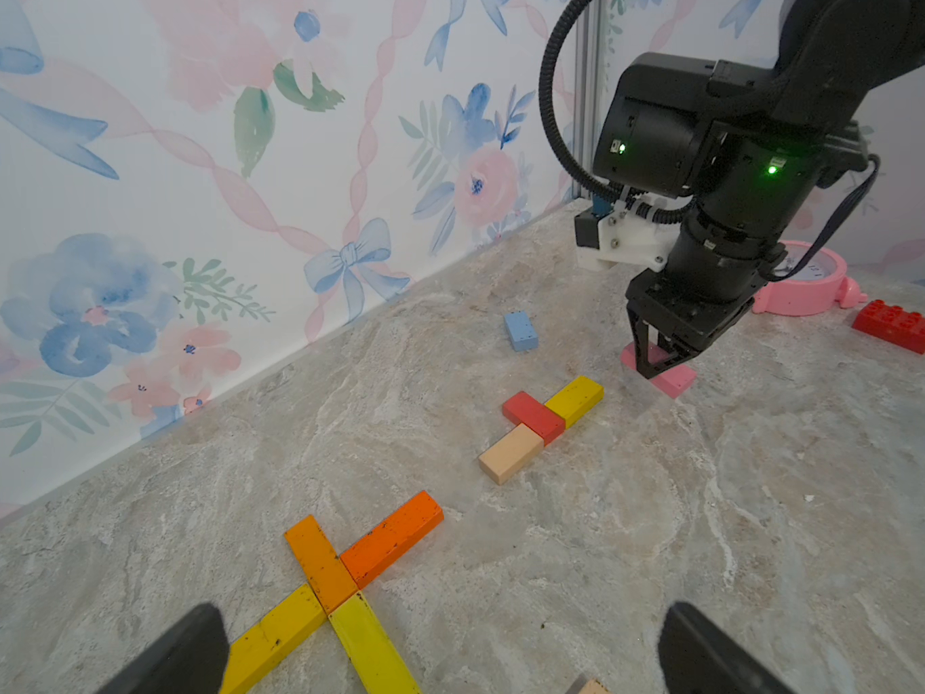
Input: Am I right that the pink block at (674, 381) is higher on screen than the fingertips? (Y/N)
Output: Y
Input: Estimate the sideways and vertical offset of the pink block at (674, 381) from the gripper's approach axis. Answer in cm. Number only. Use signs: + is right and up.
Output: 21.0, -11.7
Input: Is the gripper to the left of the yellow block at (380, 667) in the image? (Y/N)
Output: N
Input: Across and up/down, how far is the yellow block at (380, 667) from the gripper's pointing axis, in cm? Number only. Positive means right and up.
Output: -4.5, -22.7
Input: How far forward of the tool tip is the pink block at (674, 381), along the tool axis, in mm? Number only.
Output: 302
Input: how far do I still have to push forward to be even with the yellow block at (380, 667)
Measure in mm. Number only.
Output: 127
